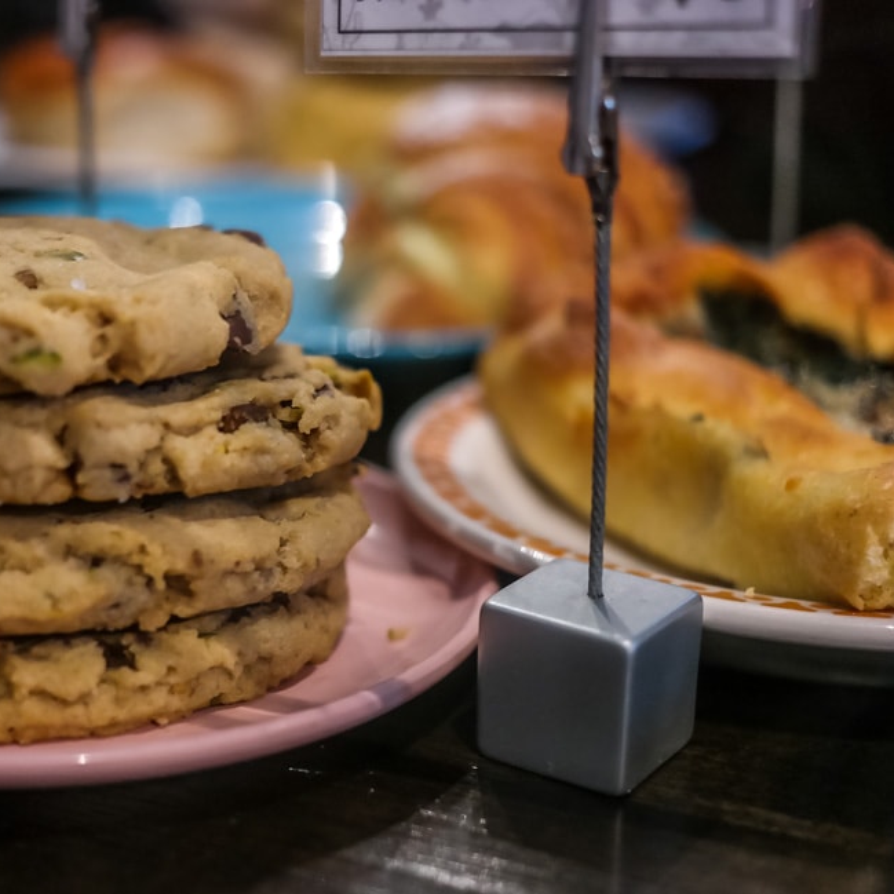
In camera coordinates, the stack of cookie at <22, 477> has a depth of 12.1 in.
The picture puts the cookie at <32, 554> at a depth of 12.3 in.
A straight line from the blurred pastry in background at <488, 210> to the cookie at <32, 554> would be 11.7 in long.
